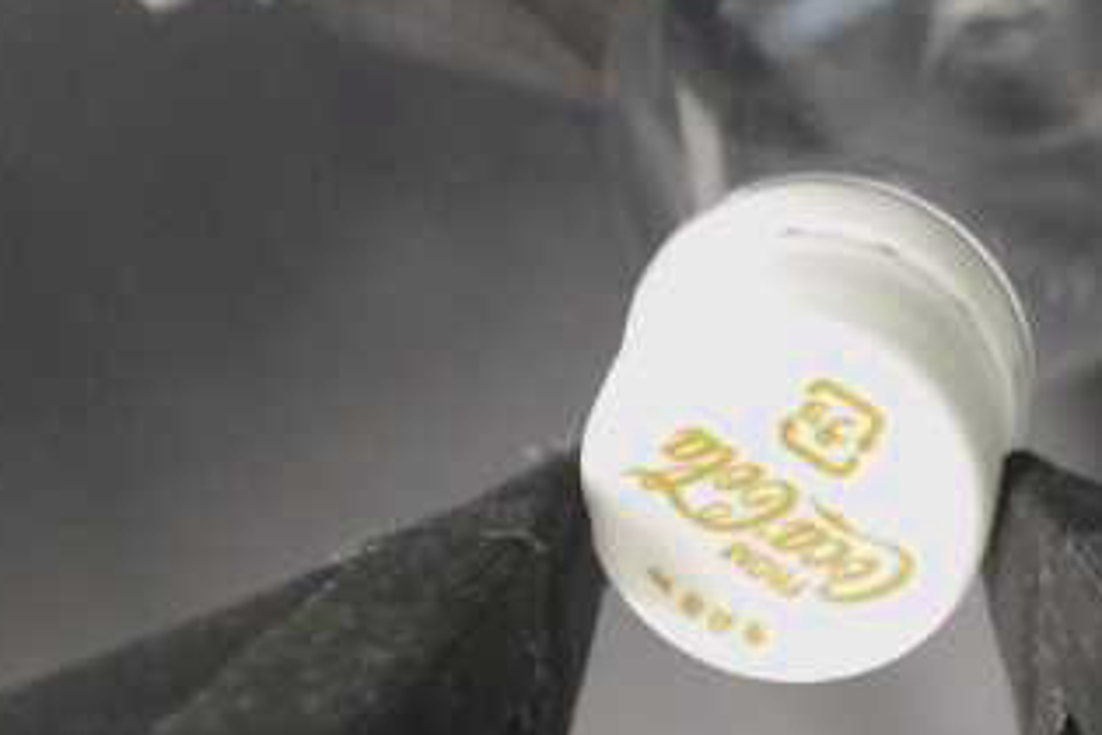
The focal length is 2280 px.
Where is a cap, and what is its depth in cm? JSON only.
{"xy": [799, 484], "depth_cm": 15.1}
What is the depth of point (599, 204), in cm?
34.8
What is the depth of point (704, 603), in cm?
15.7
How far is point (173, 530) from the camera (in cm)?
38.8
